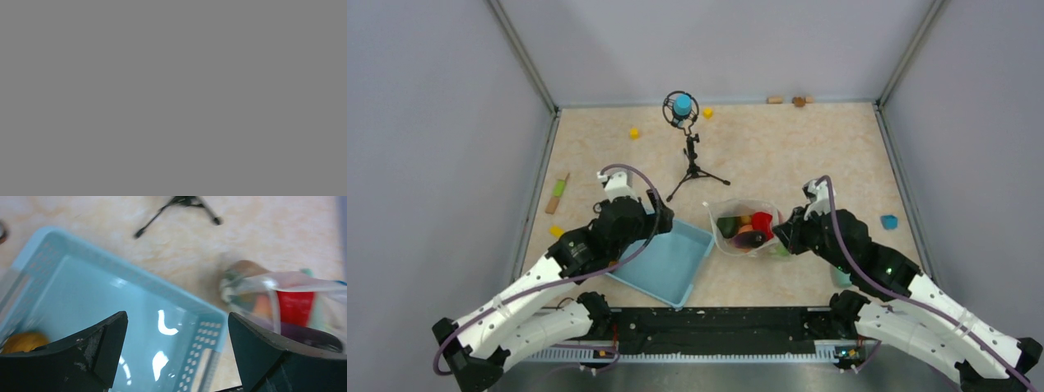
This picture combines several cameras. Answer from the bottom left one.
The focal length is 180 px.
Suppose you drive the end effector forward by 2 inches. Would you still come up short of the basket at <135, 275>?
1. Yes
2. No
1.
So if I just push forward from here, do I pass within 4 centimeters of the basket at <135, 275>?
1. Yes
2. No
2.
